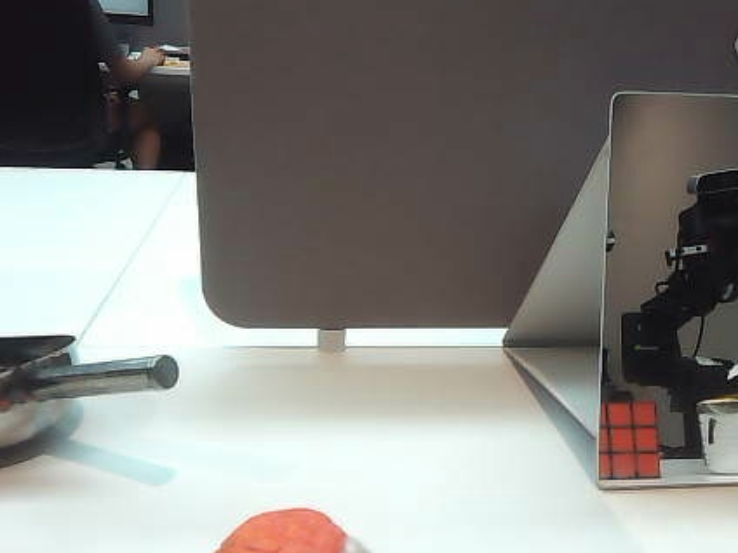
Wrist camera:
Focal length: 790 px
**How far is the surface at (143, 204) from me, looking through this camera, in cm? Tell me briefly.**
The estimated depth of the surface at (143, 204) from the camera is 112.0 cm.

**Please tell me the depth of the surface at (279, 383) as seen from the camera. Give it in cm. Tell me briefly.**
The z-distance from the camera to the surface at (279, 383) is 58.8 cm.

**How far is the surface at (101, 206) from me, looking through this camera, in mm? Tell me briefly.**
Seen from the camera, the surface at (101, 206) lies at a depth of 1100 mm.

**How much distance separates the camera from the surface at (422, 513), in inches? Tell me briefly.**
In this image, the depth of the surface at (422, 513) is roughly 17.1 in.

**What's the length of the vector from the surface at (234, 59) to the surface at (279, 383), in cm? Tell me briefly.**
The surface at (279, 383) lies at a distance from the surface at (234, 59) of about 23.2 cm.

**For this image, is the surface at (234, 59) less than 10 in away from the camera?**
No

